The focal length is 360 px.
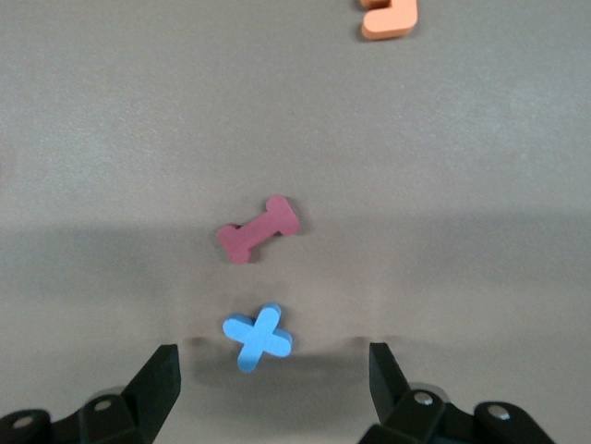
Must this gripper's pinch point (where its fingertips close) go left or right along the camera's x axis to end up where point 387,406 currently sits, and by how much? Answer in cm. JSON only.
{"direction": "right", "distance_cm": 4.1}

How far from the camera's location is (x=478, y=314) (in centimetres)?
15.2

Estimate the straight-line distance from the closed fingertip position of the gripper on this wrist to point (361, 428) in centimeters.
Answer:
5.1

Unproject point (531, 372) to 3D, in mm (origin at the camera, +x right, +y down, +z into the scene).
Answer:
(101, 64, 153)

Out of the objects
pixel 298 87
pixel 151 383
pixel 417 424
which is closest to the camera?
pixel 417 424

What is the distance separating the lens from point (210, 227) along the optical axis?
5.95 inches

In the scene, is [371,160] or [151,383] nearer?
[151,383]

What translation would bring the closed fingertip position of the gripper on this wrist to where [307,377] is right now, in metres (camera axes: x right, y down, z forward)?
(0.015, 0.008, -0.008)

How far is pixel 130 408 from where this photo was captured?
11.3cm

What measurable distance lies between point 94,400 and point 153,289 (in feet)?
0.177

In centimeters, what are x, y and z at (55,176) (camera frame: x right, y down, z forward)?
(-10.3, -2.0, 15.1)

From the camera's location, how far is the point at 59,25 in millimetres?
145

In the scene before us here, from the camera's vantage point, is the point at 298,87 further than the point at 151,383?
Yes

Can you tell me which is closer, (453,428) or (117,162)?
(453,428)

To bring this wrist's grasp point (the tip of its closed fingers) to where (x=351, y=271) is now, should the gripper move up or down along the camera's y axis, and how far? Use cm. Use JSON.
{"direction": "up", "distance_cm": 3.9}

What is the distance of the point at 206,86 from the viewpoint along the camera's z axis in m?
0.145

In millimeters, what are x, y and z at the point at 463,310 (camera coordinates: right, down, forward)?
(71, 37, 152)

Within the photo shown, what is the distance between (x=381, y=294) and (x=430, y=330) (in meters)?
0.027

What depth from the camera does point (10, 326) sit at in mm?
158

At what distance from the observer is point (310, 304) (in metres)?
0.153

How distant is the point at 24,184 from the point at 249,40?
114 mm

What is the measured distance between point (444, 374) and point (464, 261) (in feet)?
0.165

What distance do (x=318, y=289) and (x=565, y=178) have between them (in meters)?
0.112

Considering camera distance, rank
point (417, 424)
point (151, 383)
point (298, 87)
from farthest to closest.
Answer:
point (298, 87) → point (151, 383) → point (417, 424)

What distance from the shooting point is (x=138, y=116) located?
14.7 centimetres

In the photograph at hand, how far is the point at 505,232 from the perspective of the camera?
0.148 meters
